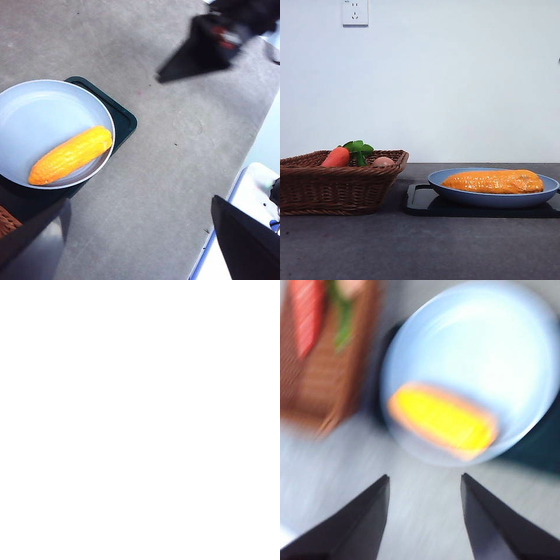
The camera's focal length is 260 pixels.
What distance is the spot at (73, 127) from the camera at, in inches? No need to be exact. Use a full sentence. The distance between the lens and the spot at (73, 127) is 18 inches.
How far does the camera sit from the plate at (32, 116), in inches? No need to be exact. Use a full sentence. The estimated depth of the plate at (32, 116) from the camera is 18 inches.
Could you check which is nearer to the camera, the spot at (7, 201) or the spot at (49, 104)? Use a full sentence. Measured from the camera, the closer of the spot at (7, 201) and the spot at (49, 104) is the spot at (7, 201).
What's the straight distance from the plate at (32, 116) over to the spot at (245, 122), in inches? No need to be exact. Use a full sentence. Measured in 3D, the distance from the plate at (32, 116) to the spot at (245, 122) is 17 inches.
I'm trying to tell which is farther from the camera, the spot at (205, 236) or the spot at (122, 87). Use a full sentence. Between the spot at (205, 236) and the spot at (122, 87), the object deeper in the scene is the spot at (122, 87).
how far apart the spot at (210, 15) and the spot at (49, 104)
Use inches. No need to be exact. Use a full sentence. The spot at (210, 15) and the spot at (49, 104) are 12 inches apart.
